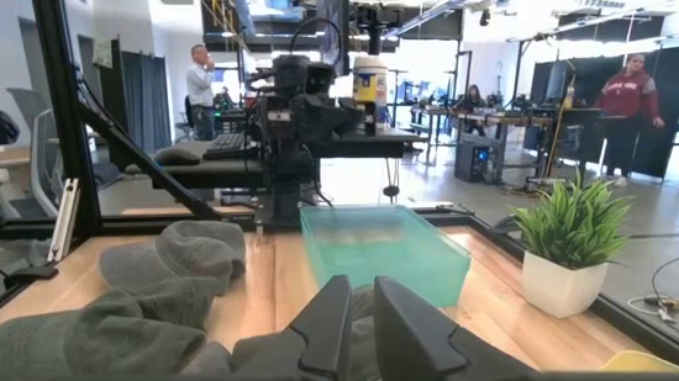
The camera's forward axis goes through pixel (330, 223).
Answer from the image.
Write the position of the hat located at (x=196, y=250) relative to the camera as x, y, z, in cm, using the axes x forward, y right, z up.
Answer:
48.4, -15.9, -3.2
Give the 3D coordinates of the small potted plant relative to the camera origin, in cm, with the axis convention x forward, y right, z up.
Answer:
44.8, 27.3, -0.3
